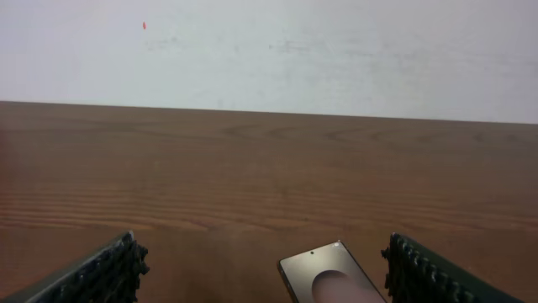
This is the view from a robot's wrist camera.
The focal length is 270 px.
Q1. to get to the phone, which way does the gripper go and how far on each axis
Report lengths in centimeters.
A1. right 5 / down 15 / forward 11

